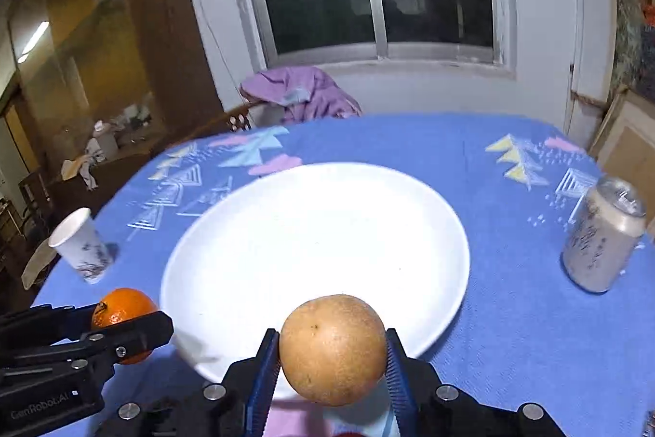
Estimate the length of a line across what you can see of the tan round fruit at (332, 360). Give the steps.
Physical size ~ 4.3 cm
Edges: (330, 295), (335, 407)
Size in the image = sqrt((335 - 330)**2 + (407 - 295)**2) = 112 px
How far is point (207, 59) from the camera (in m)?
1.088
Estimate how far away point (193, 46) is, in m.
0.974
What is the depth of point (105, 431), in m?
0.049
